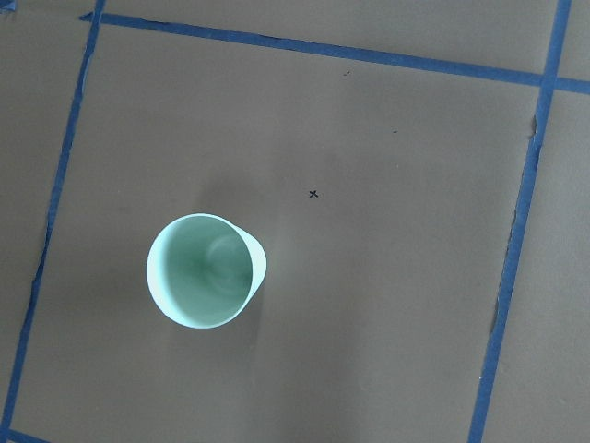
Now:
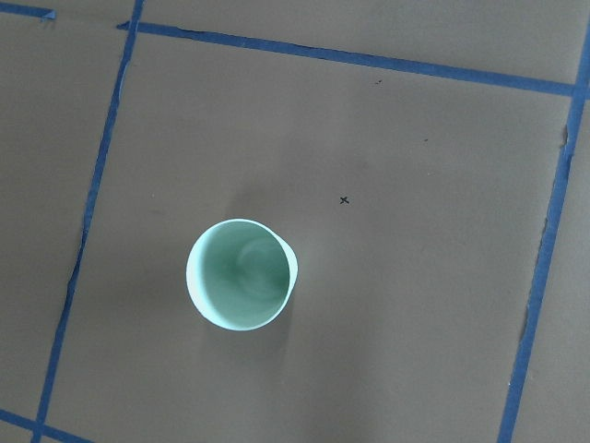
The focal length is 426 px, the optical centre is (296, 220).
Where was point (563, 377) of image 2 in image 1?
[534, 369]
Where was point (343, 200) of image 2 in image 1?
[312, 194]
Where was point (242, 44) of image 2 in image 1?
[208, 35]
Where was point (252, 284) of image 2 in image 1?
[220, 281]
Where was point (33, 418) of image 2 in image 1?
[0, 422]
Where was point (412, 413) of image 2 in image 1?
[383, 409]
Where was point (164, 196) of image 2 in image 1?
[130, 191]
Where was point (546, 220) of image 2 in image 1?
[515, 211]
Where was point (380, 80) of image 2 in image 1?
[348, 71]
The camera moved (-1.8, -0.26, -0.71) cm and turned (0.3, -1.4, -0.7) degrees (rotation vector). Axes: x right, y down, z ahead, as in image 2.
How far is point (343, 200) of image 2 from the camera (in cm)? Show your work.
Same point in image 1: (312, 194)
Lens distortion: small
Without the rotation = (312, 194) rotated by (-0.3, 1.4, 0.7) degrees = (323, 196)
Parallax in x = 323 - 343 = -20 px
Pixels from centre = 323 - 296 = 27 px
Depth = (focal length * move right - pixels from centre * move ahead) / parallax = (426 * (-1.8) - 27 * (-0.71)) / (-20) = (-766.8 - (-19.17)) / (-20) = -747.63 / (-20) = 37.4 cm
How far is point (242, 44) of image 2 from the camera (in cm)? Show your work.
Same point in image 1: (208, 35)
Lens distortion: small
Without the rotation = (208, 35) rotated by (-0.3, 1.4, 0.7) degrees = (221, 38)
Parallax in x = 221 - 242 = -21 px
Pixels from centre = 221 - 296 = -75 px
Depth = (focal length * move right - pixels from centre * move ahead) / parallax = (426 * (-1.8) - (-75) * (-0.71)) / (-21) = (-766.8 - 53.25) / (-21) = -820.05 / (-21) = 39.0 cm
